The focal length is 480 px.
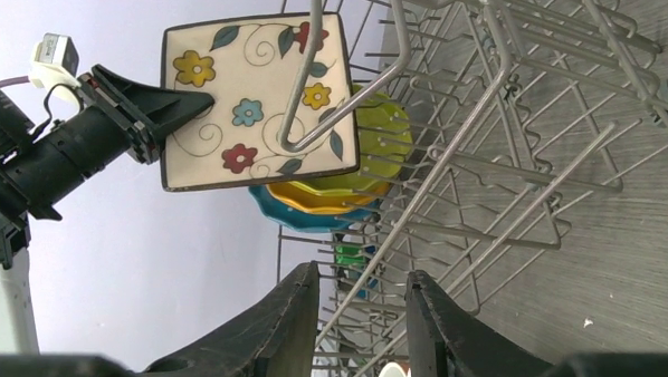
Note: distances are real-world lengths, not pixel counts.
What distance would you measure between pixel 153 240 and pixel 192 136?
0.396 metres

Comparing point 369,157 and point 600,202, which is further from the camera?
point 369,157

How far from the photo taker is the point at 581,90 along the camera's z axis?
1.239 feet

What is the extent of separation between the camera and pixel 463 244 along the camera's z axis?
0.508 metres

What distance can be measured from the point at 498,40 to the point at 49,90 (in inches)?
19.05

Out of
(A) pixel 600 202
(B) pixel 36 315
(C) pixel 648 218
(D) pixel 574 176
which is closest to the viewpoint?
(C) pixel 648 218

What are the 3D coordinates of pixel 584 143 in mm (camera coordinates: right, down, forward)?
(198, -36, 369)

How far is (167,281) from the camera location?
2.875 ft

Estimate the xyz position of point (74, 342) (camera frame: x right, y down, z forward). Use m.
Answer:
(-0.442, 0.265, 0.839)

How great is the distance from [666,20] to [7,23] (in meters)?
0.895

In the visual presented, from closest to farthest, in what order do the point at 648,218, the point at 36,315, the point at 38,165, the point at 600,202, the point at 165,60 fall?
the point at 648,218
the point at 600,202
the point at 38,165
the point at 165,60
the point at 36,315

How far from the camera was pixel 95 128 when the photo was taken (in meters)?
0.501

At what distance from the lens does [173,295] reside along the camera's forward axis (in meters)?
0.880

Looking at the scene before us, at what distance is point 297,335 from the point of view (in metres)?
0.100

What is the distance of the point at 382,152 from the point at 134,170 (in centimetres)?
47.3

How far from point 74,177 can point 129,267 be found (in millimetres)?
404

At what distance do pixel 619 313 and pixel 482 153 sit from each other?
237mm

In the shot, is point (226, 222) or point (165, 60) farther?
point (226, 222)

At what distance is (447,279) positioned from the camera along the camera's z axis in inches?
20.78

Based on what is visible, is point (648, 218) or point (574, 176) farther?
point (574, 176)

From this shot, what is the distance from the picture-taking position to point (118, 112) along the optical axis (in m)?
0.506

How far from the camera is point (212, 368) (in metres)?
0.068

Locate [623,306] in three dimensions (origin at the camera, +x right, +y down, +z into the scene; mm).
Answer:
(196, 80, 307)
